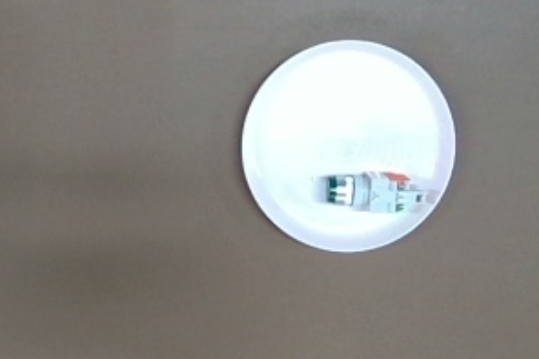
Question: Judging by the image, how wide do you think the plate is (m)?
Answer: 0.184 meters

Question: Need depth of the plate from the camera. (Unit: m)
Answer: 0.617 meters

